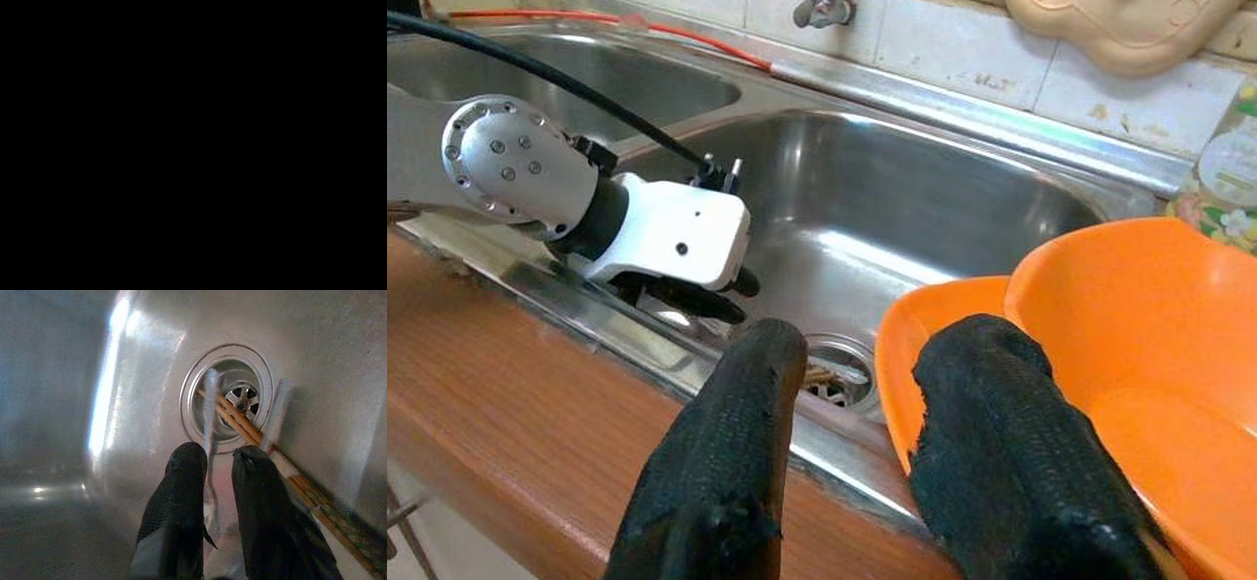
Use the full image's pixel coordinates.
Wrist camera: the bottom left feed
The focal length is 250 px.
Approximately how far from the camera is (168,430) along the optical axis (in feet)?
0.918

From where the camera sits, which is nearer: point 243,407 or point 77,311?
point 243,407

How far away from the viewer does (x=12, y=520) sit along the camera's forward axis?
23.7cm

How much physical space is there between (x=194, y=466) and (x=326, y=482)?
0.407 feet

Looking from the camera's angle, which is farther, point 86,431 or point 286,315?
point 86,431

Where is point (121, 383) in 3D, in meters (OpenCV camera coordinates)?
(-0.094, -0.065, 0.310)

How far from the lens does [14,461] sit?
262 millimetres

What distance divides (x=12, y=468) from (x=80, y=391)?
0.112 m

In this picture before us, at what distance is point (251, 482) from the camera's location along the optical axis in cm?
7.6

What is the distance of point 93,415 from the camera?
1.028 feet

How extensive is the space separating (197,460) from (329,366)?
14.0 cm

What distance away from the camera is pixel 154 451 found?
0.287 m

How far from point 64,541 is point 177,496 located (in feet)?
0.737

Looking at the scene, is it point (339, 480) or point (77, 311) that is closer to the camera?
point (339, 480)

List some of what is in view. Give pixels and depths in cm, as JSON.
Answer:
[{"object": "drain", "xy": [228, 397], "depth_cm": 24.0}, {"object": "chopsticks", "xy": [254, 431], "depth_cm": 21.0}]

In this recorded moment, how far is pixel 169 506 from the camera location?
0.063m

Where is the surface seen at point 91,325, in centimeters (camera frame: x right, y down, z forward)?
(-12.5, -13.1, 29.0)

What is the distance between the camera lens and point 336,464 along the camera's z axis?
0.526ft
